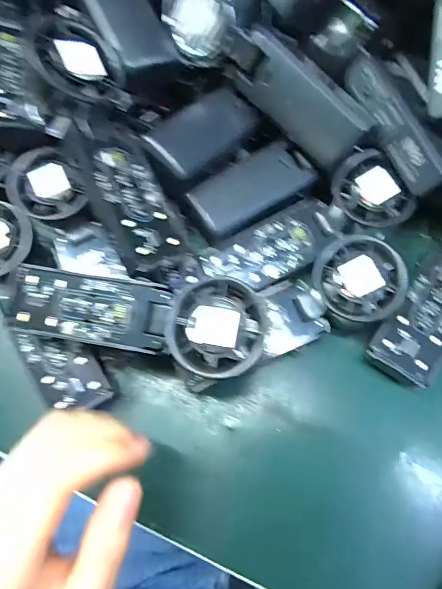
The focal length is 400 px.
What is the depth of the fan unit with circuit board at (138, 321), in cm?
24.4
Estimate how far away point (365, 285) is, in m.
0.268
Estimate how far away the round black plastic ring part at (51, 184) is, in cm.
30.3
